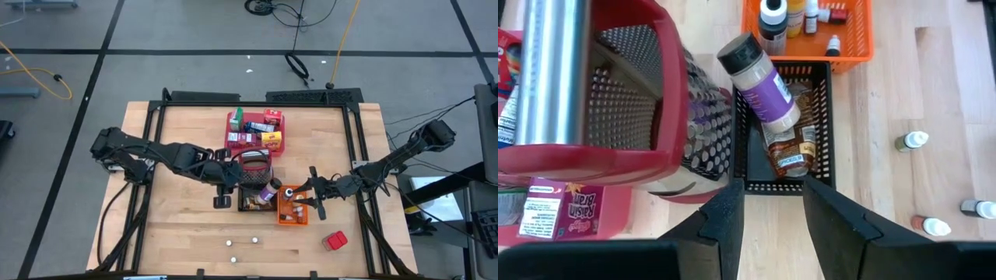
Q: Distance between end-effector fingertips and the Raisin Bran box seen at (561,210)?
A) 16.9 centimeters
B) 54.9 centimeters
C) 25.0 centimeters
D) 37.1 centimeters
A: C
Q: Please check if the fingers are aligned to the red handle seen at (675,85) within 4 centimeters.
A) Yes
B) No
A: B
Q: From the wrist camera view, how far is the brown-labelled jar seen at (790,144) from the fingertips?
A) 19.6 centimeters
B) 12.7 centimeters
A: A
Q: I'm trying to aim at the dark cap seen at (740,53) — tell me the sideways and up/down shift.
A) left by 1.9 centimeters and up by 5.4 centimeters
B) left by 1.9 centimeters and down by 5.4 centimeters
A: A
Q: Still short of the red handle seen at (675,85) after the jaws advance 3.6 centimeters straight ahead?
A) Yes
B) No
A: A
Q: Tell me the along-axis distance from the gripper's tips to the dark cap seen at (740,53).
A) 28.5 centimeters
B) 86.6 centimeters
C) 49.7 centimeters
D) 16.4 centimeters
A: D
